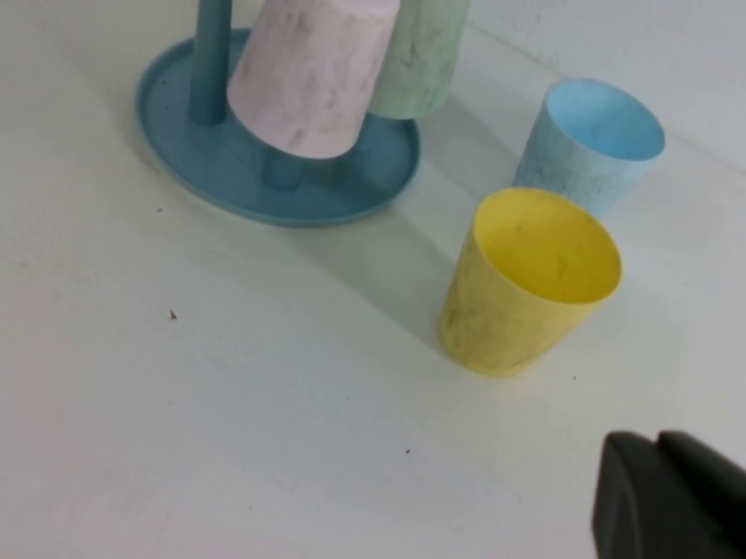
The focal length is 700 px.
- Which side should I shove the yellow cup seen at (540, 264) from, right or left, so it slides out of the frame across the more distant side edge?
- right
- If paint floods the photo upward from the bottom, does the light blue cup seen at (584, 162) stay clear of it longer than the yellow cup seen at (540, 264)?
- yes
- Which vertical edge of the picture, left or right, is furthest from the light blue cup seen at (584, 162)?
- left
